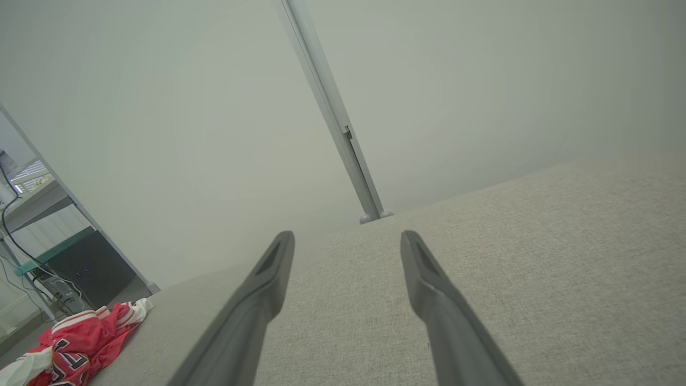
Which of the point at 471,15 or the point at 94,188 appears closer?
the point at 471,15

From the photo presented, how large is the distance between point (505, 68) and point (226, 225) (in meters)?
0.893

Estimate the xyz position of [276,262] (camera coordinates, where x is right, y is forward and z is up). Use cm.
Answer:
(-2.2, 8.8, -1.6)

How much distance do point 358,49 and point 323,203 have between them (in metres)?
0.412

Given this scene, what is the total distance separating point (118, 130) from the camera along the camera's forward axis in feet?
2.574

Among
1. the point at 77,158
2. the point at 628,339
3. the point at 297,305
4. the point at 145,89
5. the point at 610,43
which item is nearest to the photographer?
the point at 628,339

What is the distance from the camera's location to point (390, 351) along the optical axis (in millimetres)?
225

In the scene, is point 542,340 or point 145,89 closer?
point 542,340

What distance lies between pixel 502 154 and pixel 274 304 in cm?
72.1

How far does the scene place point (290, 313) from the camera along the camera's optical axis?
321mm

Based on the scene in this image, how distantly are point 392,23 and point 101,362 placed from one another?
819mm

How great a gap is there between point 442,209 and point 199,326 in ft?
1.318

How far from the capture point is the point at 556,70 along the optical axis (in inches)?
21.39

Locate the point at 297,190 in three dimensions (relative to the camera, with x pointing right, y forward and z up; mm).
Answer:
(-137, 798, 74)

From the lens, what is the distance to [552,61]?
53.8 centimetres

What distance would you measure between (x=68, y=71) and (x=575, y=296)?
1203mm

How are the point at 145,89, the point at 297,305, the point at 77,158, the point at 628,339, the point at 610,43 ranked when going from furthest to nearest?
1. the point at 77,158
2. the point at 145,89
3. the point at 610,43
4. the point at 297,305
5. the point at 628,339

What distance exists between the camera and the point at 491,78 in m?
0.573

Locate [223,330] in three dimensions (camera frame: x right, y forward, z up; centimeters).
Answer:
(-2.9, 6.3, -2.8)

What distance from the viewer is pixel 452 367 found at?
63mm

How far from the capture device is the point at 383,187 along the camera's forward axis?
740 millimetres

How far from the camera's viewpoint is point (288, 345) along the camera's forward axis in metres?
0.277
